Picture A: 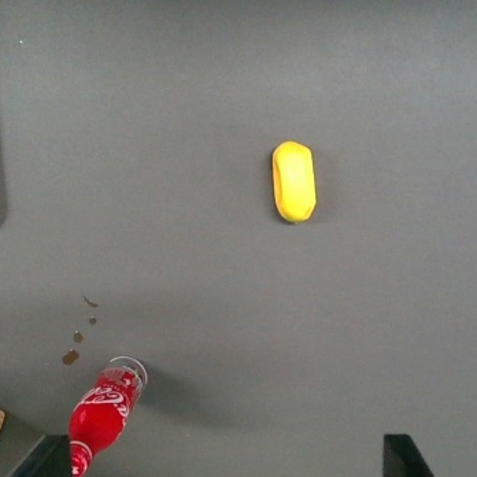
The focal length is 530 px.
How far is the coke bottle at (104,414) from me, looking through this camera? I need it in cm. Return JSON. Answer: {"answer_cm": 51.0}
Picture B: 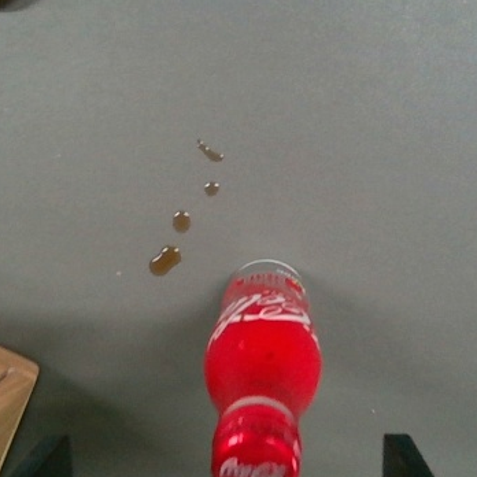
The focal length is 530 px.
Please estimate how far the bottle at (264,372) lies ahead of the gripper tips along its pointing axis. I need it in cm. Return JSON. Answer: {"answer_cm": 4.2}
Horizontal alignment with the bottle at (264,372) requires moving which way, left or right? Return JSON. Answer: {"answer": "right"}
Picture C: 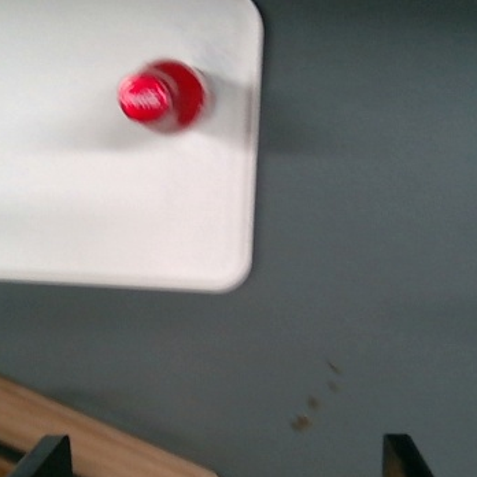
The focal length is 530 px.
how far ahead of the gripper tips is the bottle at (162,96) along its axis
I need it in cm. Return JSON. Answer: {"answer_cm": 15.8}
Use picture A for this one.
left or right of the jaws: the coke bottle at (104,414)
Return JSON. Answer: {"answer": "left"}
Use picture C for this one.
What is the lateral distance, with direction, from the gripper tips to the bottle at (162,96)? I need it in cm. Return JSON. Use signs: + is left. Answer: {"left_cm": 4.3}
